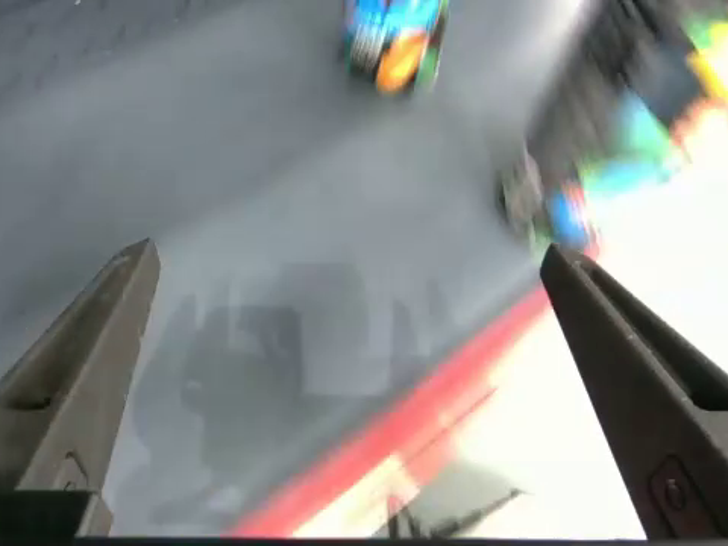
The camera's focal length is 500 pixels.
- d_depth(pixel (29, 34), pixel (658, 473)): 0.193m.
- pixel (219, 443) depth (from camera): 0.210m.
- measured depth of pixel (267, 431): 0.214m.
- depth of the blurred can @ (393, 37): 0.295m.
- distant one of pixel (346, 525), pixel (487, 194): Pixel (487, 194).
